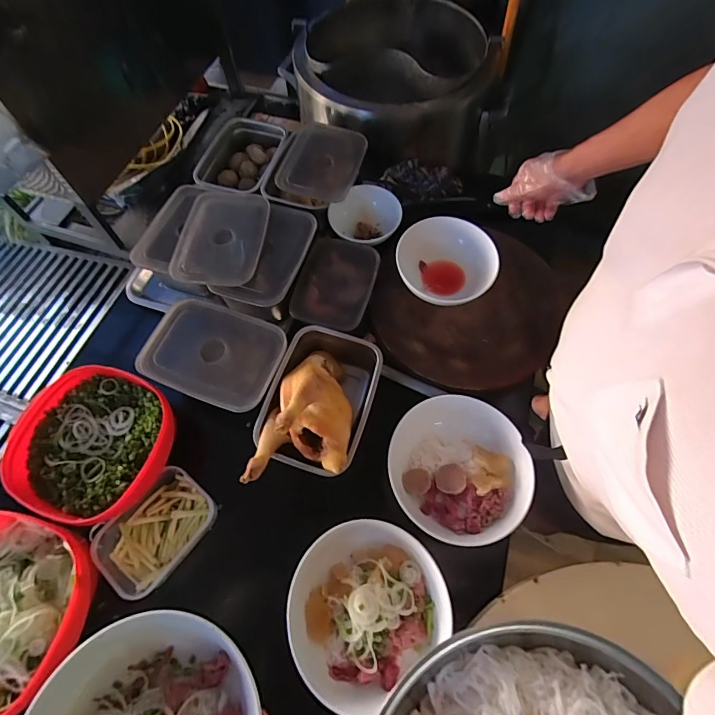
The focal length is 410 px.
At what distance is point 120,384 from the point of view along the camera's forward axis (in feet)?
2.120

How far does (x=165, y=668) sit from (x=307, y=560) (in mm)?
185

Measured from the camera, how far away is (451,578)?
76.0 cm

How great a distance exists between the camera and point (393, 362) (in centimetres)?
68.9

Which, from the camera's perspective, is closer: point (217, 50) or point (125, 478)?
point (125, 478)

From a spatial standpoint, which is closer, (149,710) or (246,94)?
(149,710)

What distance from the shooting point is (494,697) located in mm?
458

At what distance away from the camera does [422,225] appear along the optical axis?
2.331ft

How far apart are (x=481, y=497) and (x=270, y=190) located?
64.3 cm

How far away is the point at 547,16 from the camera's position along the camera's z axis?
48.29 inches

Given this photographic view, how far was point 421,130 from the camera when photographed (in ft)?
2.902

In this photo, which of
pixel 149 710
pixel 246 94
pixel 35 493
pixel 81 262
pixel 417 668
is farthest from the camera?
pixel 246 94

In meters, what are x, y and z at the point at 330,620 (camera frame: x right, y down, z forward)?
(-0.036, 0.329, 0.554)

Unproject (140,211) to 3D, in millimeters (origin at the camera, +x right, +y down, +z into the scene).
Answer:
(-876, -597, 1563)

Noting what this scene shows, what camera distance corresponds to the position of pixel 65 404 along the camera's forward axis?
624 millimetres

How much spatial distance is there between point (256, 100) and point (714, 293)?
2.150 m

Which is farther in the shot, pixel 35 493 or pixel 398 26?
pixel 398 26

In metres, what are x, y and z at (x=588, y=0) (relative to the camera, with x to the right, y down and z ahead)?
(0.732, -1.137, 1.215)

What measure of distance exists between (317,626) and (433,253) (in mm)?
586

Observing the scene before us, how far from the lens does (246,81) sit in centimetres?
181.5

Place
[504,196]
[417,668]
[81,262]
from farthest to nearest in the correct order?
1. [81,262]
2. [504,196]
3. [417,668]

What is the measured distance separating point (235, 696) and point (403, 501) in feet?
0.962

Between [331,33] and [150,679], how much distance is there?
1230mm
